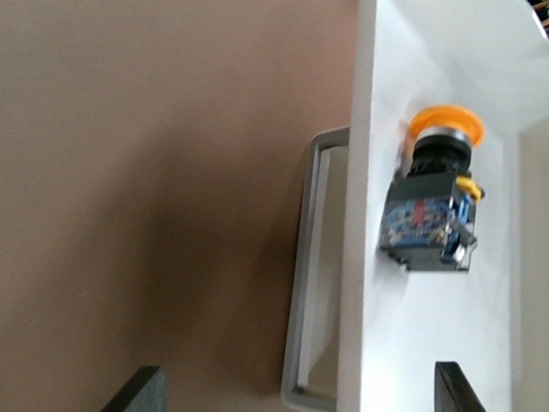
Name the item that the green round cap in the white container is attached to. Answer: The round cap is orange, not green, and it is attached to a black switch-like device.
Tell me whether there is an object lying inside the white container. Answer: Yes, there is an object inside the white container.
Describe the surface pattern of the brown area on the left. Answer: Plain, with soft shadows
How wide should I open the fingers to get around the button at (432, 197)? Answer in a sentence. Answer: The button at (432, 197) has a width of 0.044 m.
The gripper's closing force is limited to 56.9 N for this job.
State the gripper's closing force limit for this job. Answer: The closing force limit is 56.9 N.
